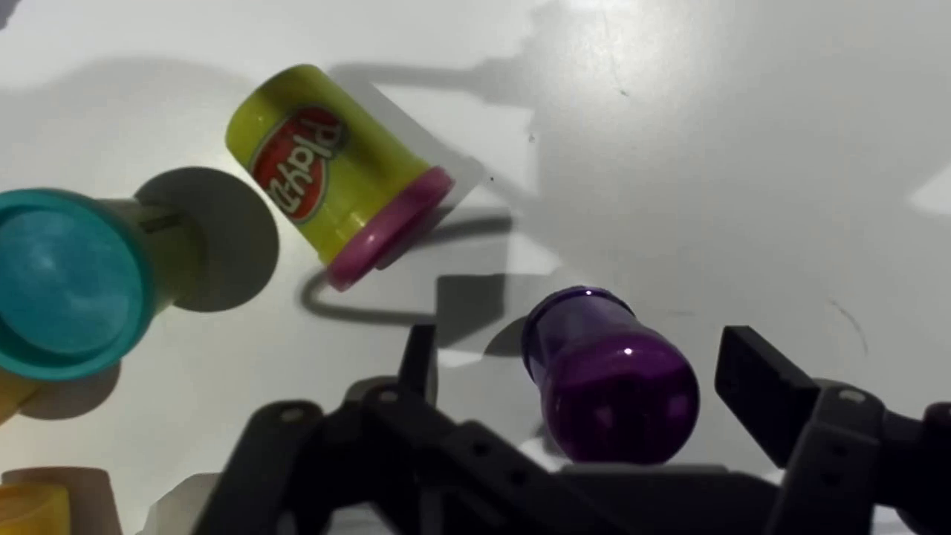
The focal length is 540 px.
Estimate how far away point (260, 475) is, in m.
0.091
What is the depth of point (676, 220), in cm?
20.5
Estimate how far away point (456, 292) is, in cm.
20.5
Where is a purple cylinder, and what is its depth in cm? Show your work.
Position in the image: (617, 394)
Endpoints: (541, 401), (680, 352)
Size in the image = √((680 - 541)² + (401 - 352)²) = 147 px
Physical size ≈ 3.9 cm
Distance from the camera = focal length × physical size / size in the image = 540 × 3.9 / 147 = 14.3 cm
